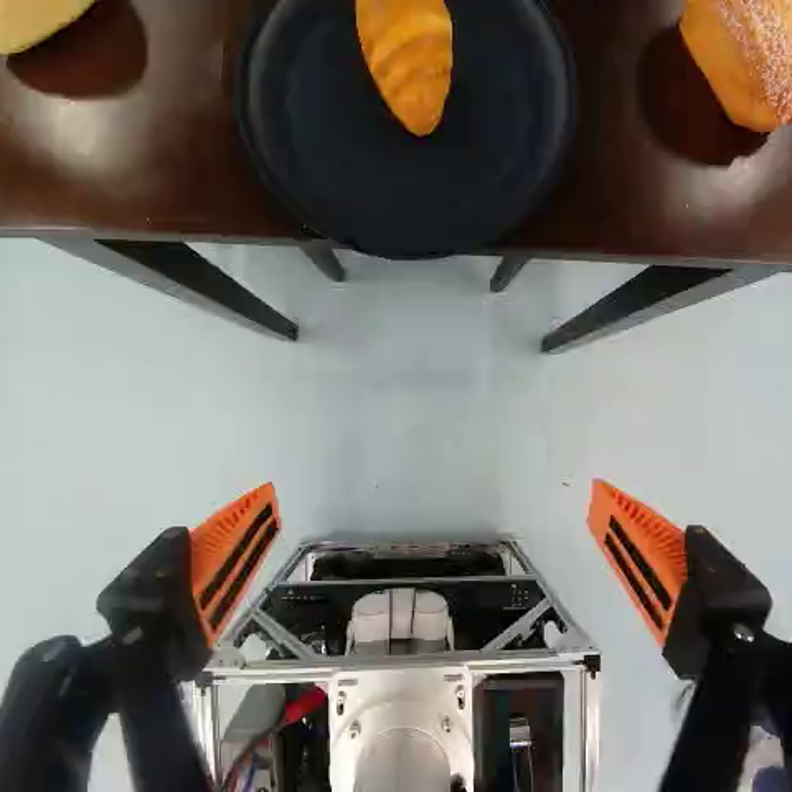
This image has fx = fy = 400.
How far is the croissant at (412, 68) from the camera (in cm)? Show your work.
True size ≈ 6.1 cm
Edges: (367, 68), (451, 68)
Size in the image = 451 - 367 = 84 px
Depth = focal length × true size / size in the image = 400 × 6.1 / 84 = 29.0 cm
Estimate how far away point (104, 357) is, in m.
0.994
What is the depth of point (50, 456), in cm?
100.4
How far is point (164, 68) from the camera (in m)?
0.306
